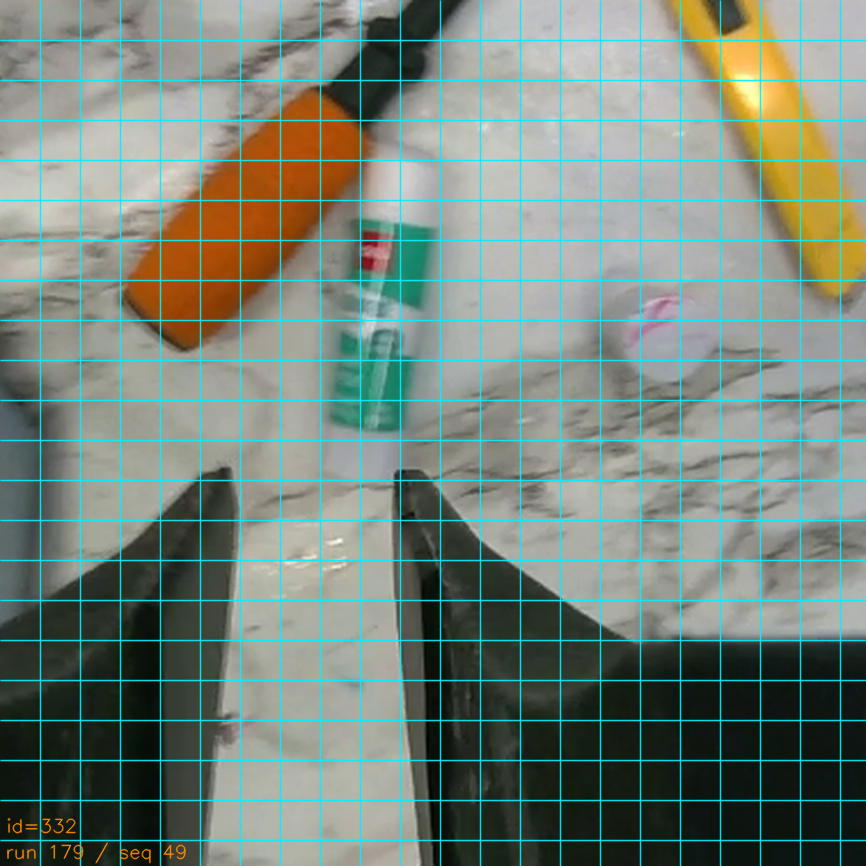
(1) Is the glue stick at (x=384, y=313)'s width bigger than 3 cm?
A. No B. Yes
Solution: A
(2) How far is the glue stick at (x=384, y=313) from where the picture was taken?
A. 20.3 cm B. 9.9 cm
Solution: A
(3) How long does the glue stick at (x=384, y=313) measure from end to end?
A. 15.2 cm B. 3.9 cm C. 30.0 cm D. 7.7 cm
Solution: D
